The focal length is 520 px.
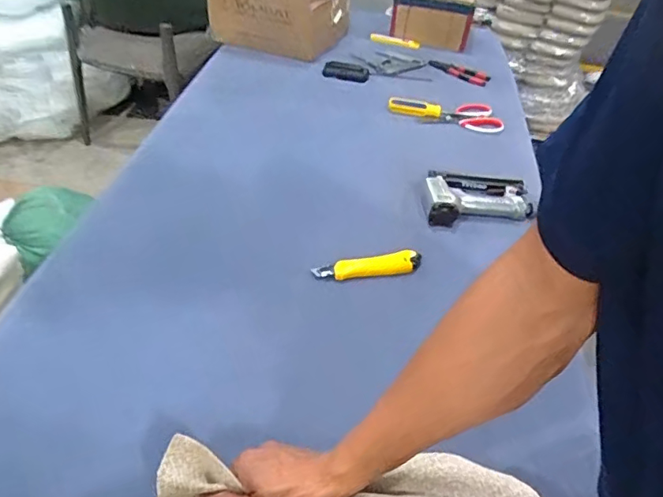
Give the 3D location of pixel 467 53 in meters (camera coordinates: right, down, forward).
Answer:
(0.363, -0.521, 1.395)

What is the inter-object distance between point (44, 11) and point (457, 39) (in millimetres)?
1895

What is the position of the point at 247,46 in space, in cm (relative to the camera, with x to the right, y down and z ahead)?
(-21.6, -52.0, 134.3)

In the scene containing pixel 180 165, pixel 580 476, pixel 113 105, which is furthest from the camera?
pixel 113 105

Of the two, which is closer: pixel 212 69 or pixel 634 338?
pixel 634 338

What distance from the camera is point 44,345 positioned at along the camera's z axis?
658 millimetres

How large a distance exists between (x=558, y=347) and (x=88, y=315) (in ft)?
2.014

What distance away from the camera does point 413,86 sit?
1.237 m

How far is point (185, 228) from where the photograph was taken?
3.086 ft

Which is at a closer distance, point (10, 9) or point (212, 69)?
point (212, 69)

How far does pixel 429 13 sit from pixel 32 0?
72.32 inches

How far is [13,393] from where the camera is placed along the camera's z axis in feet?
1.952

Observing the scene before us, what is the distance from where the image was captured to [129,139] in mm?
2356

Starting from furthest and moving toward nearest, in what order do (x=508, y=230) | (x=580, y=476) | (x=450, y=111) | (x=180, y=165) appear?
(x=450, y=111) > (x=180, y=165) > (x=508, y=230) > (x=580, y=476)

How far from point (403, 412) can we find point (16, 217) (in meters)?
1.279

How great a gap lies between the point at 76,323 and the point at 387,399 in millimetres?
483

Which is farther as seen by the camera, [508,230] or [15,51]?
[15,51]

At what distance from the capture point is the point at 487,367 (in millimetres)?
372

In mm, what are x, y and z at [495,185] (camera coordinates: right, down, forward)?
(300, -115, 959)

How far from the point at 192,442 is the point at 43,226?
111.7 centimetres

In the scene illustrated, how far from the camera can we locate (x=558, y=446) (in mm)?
610

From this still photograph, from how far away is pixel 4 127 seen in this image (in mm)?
2212

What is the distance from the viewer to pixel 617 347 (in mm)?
329
